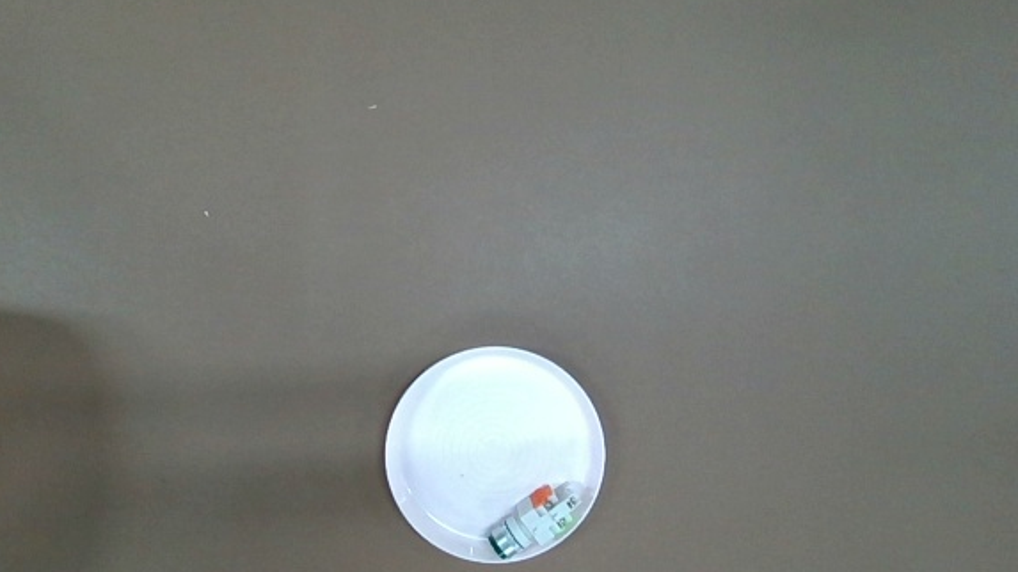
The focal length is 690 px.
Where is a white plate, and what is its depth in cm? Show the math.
Position in the image: (494, 425)
Edges: (386, 454), (604, 454)
Apparent size = 604 − 386 = 218 px
Physical size ≈ 18.5 cm
Distance from the camera = focal length × physical size / apparent size = 690 × 18.5 / 218 = 58.6 cm
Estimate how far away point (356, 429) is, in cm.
59.4
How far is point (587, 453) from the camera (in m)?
0.583
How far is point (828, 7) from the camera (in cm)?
56.5
